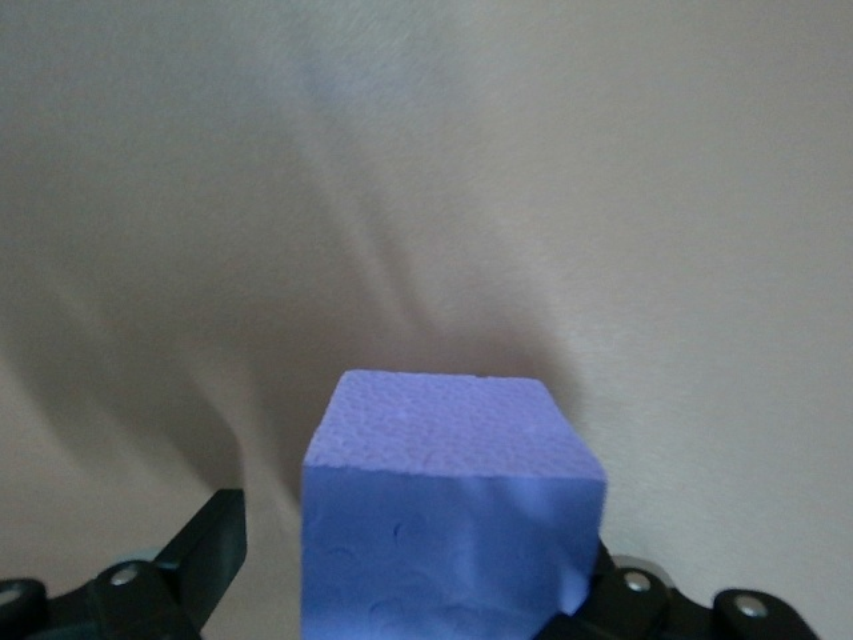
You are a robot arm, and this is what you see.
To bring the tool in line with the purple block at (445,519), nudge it right.
